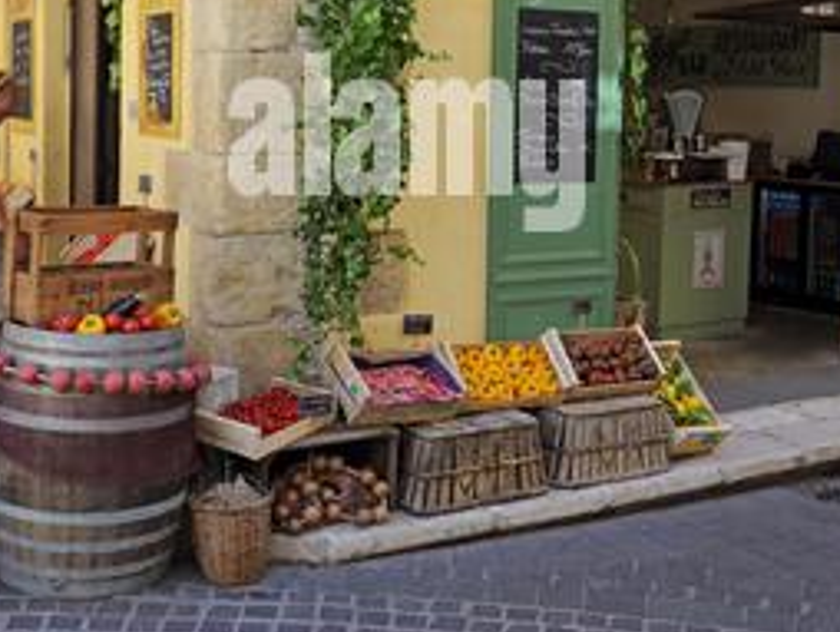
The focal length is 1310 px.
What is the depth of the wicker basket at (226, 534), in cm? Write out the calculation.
Edge pixels: (231, 483), (231, 586)
Real span ≈ 36.2 cm
Span in the image = 586 − 483 = 103 px
Distance = focal length × real span ÷ span in the image = 1310 × 36.2 ÷ 103 = 460.4 cm
